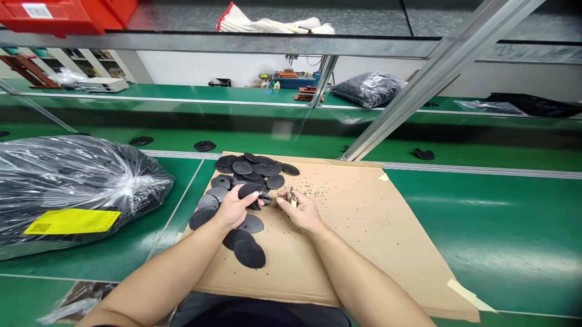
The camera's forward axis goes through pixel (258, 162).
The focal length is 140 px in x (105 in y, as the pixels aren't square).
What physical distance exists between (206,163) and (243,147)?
61.0 centimetres

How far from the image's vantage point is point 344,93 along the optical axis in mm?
990

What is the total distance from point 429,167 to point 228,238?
0.606 metres

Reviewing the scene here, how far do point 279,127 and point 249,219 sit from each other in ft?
4.648

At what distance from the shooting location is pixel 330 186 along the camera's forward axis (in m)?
0.435

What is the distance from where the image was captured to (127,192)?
29.4cm

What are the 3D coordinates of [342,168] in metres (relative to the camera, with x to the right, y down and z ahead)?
(0.286, 0.029, 0.484)

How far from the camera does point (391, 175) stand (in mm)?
462

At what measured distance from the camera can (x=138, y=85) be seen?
7.003 feet

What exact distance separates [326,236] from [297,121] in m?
1.485

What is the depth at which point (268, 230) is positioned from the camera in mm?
333

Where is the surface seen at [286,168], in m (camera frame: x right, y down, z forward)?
(0.093, 0.024, 0.464)

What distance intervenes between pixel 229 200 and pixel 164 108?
0.933 metres

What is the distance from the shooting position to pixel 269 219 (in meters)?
0.352

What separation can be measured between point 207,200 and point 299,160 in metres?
0.341

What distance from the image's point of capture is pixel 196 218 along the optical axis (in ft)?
1.116

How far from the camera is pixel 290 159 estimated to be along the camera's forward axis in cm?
51.3

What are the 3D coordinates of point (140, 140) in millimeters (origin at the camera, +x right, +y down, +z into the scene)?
(-486, -123, 588)
